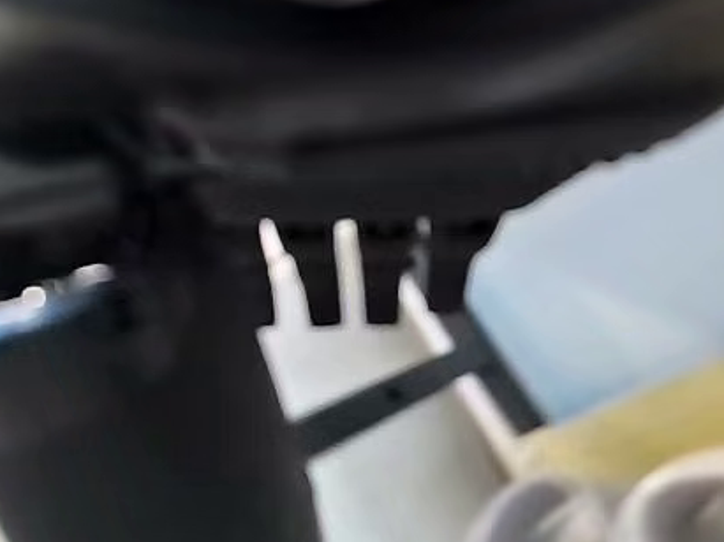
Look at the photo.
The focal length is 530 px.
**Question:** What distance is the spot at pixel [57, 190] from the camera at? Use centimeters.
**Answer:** approx. 6 centimeters

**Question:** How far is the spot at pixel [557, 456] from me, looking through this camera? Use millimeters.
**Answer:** approx. 355 millimeters

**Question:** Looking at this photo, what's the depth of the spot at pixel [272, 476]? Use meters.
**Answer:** approx. 0.08 meters

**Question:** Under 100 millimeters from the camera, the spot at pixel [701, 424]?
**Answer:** nope

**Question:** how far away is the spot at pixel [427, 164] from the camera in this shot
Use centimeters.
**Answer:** approx. 6 centimeters

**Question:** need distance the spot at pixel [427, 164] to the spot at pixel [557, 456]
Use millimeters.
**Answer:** approx. 351 millimeters

